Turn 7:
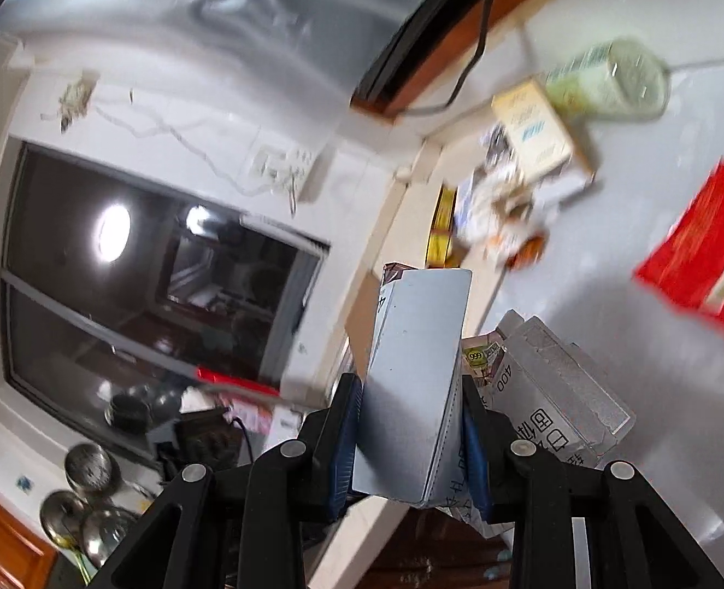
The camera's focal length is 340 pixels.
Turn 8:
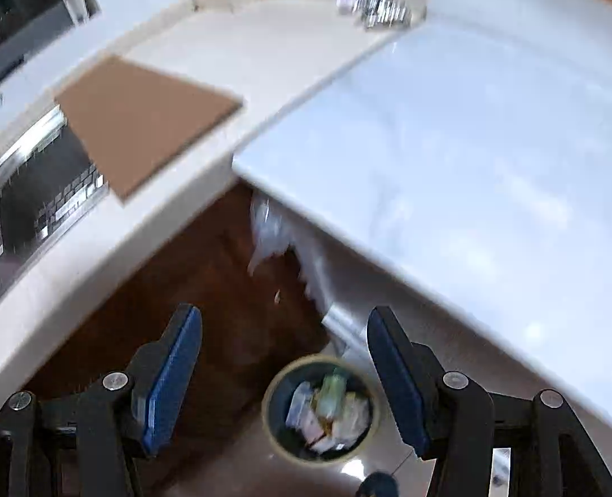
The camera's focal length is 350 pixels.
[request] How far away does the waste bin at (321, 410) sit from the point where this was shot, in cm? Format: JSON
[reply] {"answer_cm": 78.3}
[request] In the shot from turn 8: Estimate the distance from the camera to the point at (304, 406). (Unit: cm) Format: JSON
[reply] {"answer_cm": 81.2}
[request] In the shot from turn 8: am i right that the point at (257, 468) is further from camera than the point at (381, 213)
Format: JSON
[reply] {"answer": true}
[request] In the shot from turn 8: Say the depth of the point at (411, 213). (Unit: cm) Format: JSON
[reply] {"answer_cm": 26.8}
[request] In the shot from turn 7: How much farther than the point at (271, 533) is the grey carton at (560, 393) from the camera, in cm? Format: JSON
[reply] {"answer_cm": 6.5}
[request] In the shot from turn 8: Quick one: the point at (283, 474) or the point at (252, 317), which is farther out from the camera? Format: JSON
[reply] {"answer": "point at (283, 474)"}
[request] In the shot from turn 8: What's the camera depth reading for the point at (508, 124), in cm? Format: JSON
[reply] {"answer_cm": 29.6}
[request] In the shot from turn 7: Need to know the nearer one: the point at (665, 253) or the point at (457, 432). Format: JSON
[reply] {"answer": "point at (457, 432)"}
